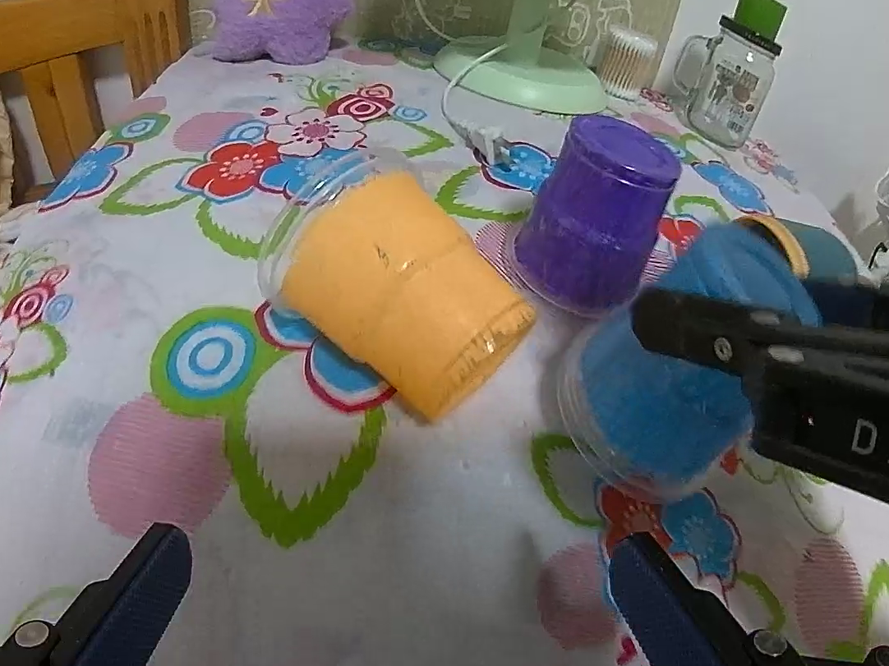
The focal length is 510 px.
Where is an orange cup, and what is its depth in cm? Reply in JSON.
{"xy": [361, 255], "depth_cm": 15.5}
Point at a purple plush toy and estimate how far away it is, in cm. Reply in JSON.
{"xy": [278, 3], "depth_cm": 35.7}
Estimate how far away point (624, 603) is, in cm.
9.9
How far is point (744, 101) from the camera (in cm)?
36.8
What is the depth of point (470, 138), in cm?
32.5
